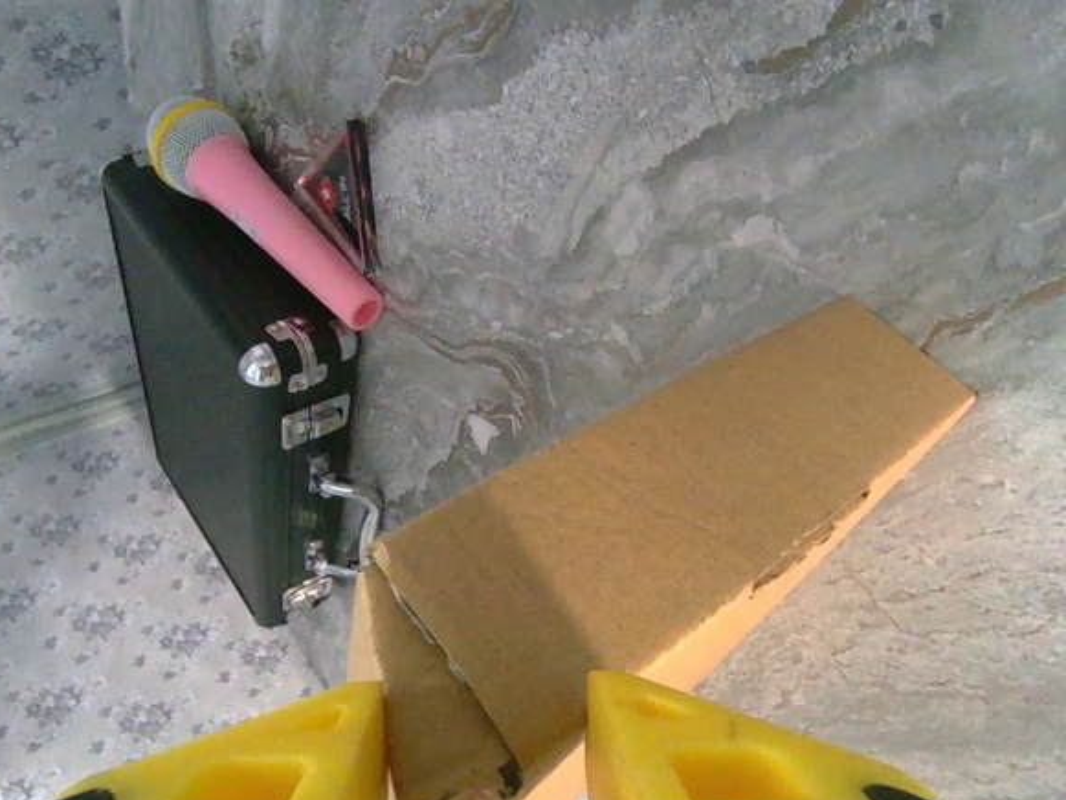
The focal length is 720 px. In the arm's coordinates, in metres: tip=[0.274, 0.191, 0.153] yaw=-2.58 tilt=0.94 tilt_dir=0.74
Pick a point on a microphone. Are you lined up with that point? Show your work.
Microphone: at (199, 151)
Going straight down, the gripper lands at: (523, 689)
Error right in the image ≈ -0.356 m
Error up in the image ≈ 0.004 m
Image right, in the arm's axes = (cos(yaw), sin(yaw)) = (cos(-2.58), sin(-2.58)) = (-0.846, -0.533)
Image up, in the arm's axes = (-sin(yaw), cos(yaw)) = (0.533, -0.846)
Move = error right × image right + error up × image up = -0.356 × (-0.846, -0.533) + 0.004 × (0.533, -0.846) = (0.303, 0.186) m
Goal = tip + move = (0.274, 0.191) + (0.303, 0.186) = (0.577, 0.377) m
Length of the move = √(0.303² + 0.186²) = 0.356 m
Lined up (within 0.02 m)? 0.356 ≥ 0.02, so no
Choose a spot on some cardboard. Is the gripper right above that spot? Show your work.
Cardboard: at (635, 545)
Going straight down, the gripper lands at: (523, 689)
Error right in the image ≈ -0.007 m, after correcting for the viewing angle (in raw pixels, the point is right of the landing spot)
Error up in the image ≈ 0.006 m
Image right, in the arm's axes = (cos(yaw), sin(yaw)) = (cos(-2.58), sin(-2.58)) = (-0.846, -0.533)
Image up, in the arm's axes = (-sin(yaw), cos(yaw)) = (0.533, -0.846)
Move = error right × image right + error up × image up = -0.007 × (-0.846, -0.533) + 0.006 × (0.533, -0.846) = (0.009, -0.001) m
Goal = tip + move = (0.274, 0.191) + (0.009, -0.001) = (0.283, 0.190) m
Length of the move = √(0.009² + (-0.001)²) = 0.009 m
Lined up (within 0.02 m)? 0.009 < 0.02, so yes
